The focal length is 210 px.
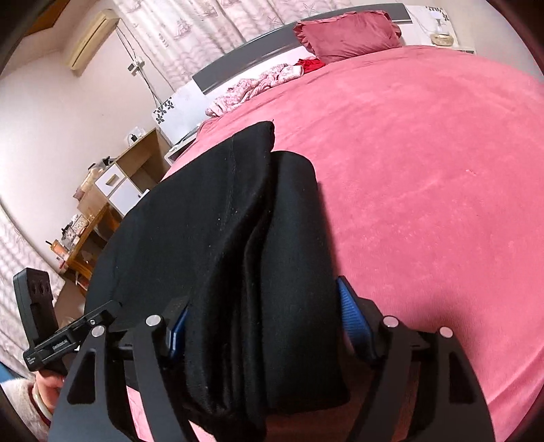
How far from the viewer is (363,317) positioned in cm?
7.9

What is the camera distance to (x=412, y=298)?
0.092 m

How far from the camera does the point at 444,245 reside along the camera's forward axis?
97 mm

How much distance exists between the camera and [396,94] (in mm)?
261

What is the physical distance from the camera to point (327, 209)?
6.70 inches

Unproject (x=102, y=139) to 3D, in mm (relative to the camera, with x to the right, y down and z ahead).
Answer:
(-1886, -985, 1612)

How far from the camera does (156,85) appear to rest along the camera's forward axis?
1.420 metres

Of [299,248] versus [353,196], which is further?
[353,196]

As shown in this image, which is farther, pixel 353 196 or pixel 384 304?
pixel 353 196

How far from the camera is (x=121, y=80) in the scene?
1311 millimetres

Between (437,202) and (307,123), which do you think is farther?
(307,123)

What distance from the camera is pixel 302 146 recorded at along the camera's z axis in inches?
10.62

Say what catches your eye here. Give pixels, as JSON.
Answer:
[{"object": "air conditioner", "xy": [91, 37]}]

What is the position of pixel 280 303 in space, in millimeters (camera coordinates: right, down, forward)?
(4, 38, 100)

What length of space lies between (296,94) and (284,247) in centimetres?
61.1

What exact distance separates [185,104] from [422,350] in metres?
1.984

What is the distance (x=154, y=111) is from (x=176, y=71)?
1.437 ft

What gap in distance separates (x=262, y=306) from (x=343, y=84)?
0.563 metres
